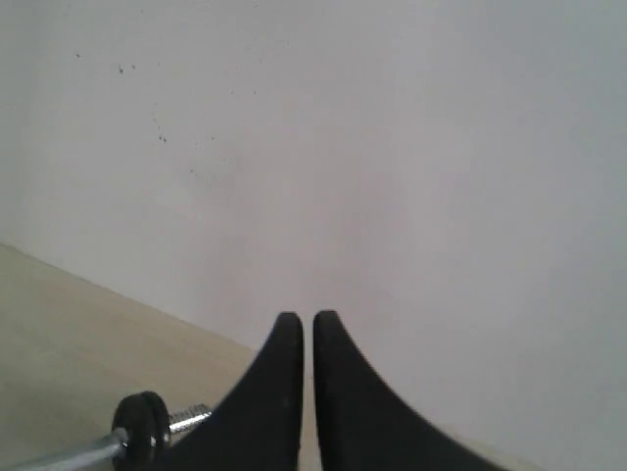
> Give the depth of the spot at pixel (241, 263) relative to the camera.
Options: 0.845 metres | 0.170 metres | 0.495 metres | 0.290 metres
0.845 metres
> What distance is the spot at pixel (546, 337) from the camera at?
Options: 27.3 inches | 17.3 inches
27.3 inches
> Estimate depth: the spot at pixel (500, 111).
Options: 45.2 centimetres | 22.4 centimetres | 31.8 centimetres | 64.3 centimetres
64.3 centimetres
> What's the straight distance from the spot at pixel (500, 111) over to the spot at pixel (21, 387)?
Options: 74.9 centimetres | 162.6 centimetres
74.9 centimetres
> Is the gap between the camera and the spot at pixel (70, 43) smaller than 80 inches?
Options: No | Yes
Yes
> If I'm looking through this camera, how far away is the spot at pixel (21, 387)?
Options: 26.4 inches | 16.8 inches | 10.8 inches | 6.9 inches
26.4 inches
